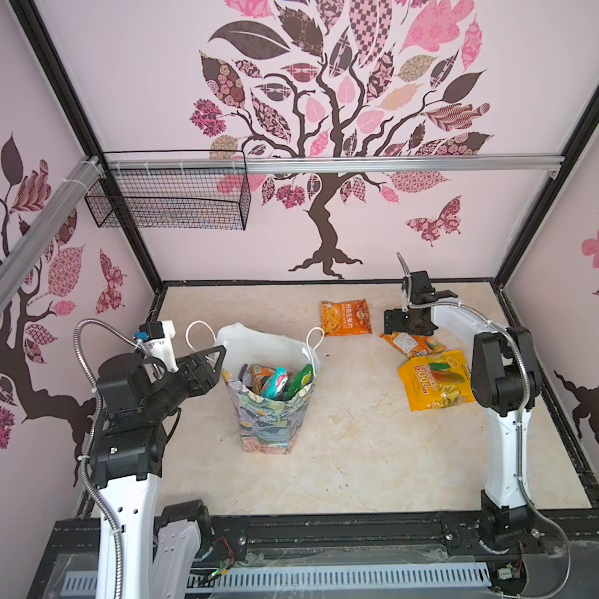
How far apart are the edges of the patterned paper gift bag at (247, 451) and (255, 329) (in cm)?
29.3
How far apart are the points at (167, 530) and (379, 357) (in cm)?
65.8
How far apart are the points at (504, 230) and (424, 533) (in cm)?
92.1
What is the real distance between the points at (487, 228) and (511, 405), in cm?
71.6
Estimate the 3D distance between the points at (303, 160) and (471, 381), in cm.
68.7
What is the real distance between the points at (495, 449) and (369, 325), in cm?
53.1
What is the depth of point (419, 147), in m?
0.94
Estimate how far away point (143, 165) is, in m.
0.92
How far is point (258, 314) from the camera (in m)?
1.15
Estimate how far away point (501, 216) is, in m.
1.13
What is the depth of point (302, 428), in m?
0.90
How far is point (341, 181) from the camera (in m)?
1.02
